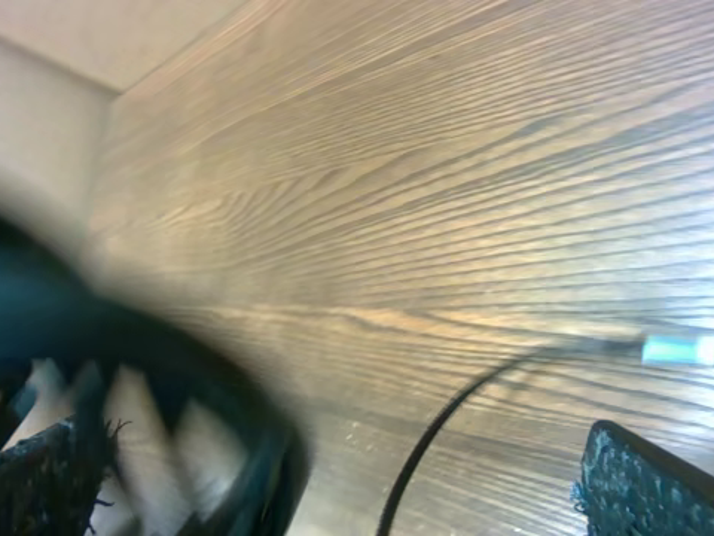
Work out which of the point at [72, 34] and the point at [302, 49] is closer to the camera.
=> the point at [302, 49]
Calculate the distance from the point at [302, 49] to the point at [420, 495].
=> 41.9 centimeters
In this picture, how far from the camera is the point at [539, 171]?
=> 29.1 centimeters
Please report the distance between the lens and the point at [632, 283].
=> 24.5 centimeters
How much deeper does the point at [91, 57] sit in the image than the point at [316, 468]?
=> 38.9 centimeters
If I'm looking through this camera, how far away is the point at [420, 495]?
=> 30.6 centimeters
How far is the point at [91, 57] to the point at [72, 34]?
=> 5.3 centimeters
